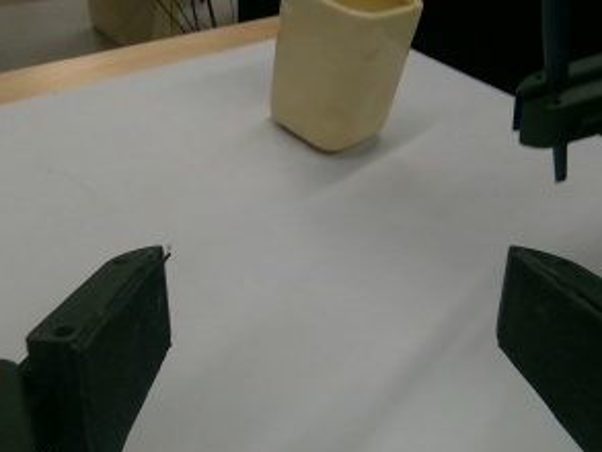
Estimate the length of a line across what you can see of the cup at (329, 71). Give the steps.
Actual size ≈ 9.5 cm
Opposite edges: (273, 66), (398, 78)
Size in the image = √((398 − 273)² + (78 − 66)²) = 126 px
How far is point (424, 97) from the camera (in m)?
0.46
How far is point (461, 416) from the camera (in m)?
0.21
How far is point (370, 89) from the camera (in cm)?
32.4
